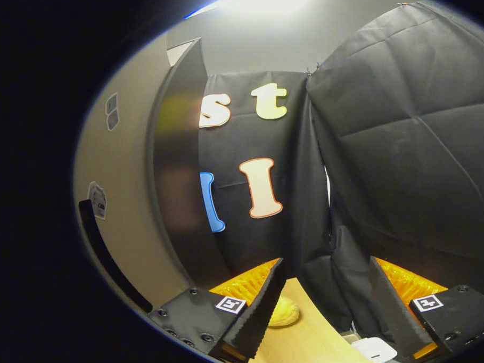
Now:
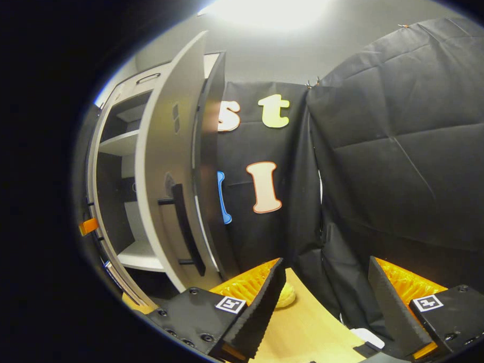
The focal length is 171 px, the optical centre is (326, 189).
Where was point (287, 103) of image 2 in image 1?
[284, 92]
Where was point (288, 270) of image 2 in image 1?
[291, 280]
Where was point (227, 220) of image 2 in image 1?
[219, 228]
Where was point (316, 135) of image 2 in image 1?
[319, 124]
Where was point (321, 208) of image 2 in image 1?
[330, 210]
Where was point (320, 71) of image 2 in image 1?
[319, 57]
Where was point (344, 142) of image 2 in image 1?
[353, 129]
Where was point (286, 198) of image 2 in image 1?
[287, 199]
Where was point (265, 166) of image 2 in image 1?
[261, 163]
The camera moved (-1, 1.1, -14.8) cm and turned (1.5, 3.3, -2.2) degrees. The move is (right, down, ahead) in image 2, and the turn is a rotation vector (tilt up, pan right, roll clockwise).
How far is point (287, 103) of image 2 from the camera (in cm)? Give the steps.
Match in image 1: (284, 92)
Lens distortion: too large to triangulate
Estimated depth ≈ 98.0 cm
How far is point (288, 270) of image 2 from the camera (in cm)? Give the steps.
Match in image 1: (291, 280)
Lens distortion: too large to triangulate
Estimated depth ≈ 86.6 cm
